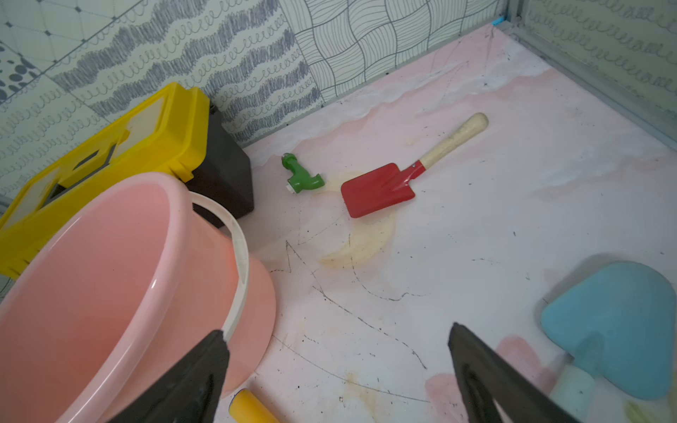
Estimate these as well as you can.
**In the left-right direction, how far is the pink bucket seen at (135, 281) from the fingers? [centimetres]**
Left by 25.1 cm

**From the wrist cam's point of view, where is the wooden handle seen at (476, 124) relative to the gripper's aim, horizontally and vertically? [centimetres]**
Right by 17.2 cm, up by 4.2 cm

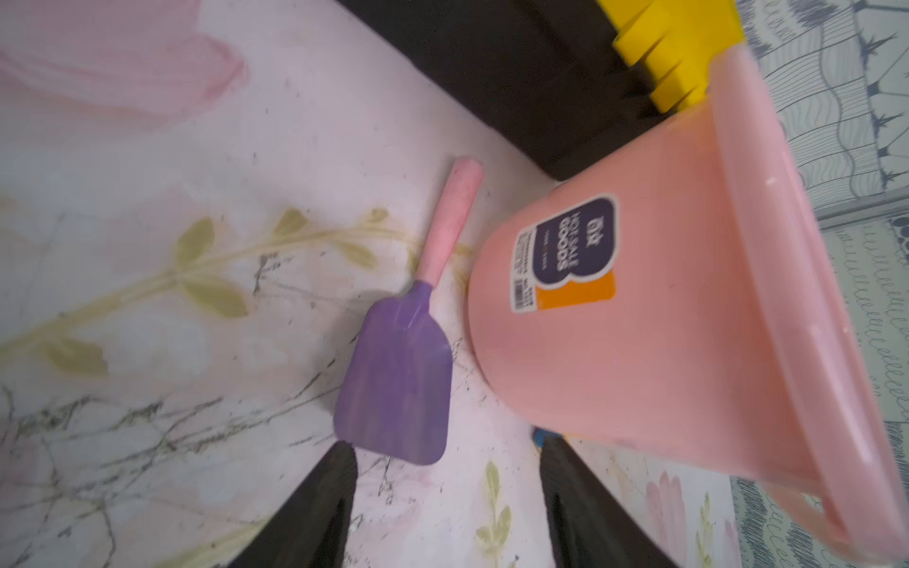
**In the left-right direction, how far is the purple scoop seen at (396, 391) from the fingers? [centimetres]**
Left by 3.2 cm

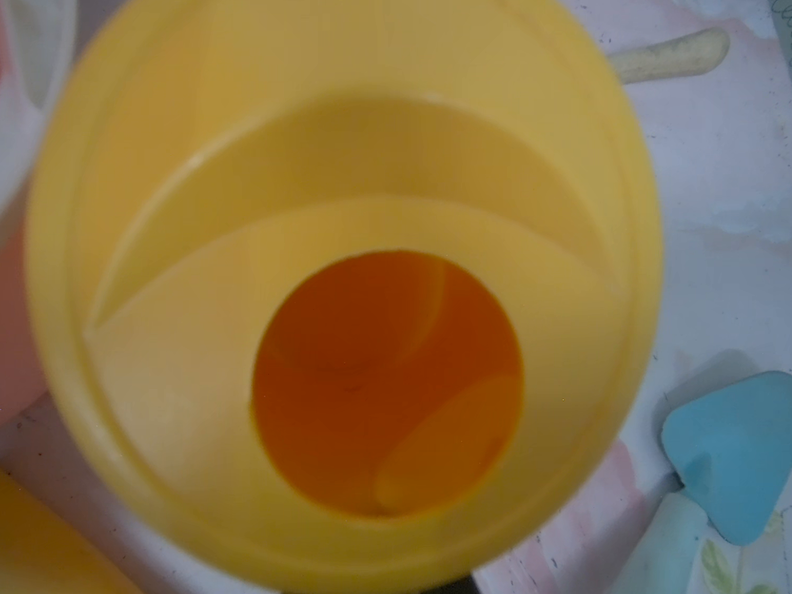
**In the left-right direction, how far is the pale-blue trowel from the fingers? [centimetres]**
Right by 19.9 cm

